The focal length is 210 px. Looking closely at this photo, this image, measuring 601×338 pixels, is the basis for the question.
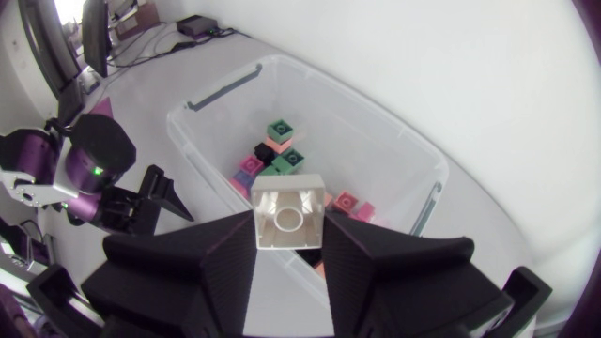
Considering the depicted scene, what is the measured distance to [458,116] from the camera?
36.0cm

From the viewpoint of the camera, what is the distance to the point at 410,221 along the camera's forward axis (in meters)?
0.19

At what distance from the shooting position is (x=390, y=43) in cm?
39.1

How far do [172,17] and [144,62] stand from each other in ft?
2.92

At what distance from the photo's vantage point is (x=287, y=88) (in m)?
0.31

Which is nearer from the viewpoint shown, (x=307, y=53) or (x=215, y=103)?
(x=215, y=103)

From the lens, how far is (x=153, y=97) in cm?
51.2

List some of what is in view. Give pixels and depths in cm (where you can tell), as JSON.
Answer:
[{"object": "clear container", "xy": [357, 98]}, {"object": "white duplo brick", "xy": [288, 215], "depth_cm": 10.4}]

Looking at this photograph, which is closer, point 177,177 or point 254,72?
point 254,72

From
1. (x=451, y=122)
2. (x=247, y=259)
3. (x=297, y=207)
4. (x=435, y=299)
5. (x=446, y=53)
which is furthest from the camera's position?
(x=451, y=122)

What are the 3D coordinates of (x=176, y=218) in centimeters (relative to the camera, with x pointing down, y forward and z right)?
(10.5, 32.3, -20.2)

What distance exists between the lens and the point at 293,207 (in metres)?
0.10

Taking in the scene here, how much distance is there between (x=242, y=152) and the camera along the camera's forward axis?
39.6 centimetres

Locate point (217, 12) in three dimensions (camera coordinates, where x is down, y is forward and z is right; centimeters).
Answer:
(-66.6, 76.8, -34.1)

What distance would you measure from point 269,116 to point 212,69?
14.33 inches

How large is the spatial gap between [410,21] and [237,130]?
40.6 centimetres

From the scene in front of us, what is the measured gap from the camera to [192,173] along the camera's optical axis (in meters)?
0.38

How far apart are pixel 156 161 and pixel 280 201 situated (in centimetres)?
40.0
